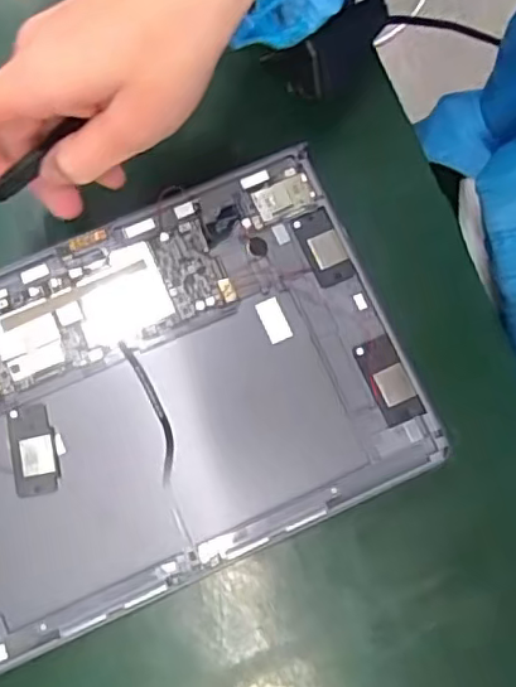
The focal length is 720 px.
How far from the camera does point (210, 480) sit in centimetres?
33.7

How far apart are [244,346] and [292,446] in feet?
0.172

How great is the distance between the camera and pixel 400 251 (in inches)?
14.63

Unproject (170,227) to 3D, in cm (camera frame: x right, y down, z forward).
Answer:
(-4.3, -5.8, 34.9)

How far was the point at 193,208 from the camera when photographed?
35.1cm

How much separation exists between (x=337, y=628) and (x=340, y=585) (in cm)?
1.9

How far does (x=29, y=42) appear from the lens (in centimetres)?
27.2

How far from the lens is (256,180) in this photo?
35.6 cm

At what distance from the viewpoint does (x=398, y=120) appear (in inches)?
15.11

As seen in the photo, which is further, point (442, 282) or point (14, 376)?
point (442, 282)

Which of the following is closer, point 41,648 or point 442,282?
point 41,648

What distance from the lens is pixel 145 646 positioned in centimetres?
34.4

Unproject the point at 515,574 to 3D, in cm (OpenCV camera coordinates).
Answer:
(12.2, 10.9, 35.9)

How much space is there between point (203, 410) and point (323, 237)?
10.2cm

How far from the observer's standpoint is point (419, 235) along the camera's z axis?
37.6 cm

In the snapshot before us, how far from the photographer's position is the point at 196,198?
1.149 ft

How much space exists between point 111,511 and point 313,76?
0.782 feet

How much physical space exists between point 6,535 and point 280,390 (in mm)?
140

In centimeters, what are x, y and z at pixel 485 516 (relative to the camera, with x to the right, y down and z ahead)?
(10.9, 8.2, 35.9)

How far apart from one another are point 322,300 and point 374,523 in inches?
4.37
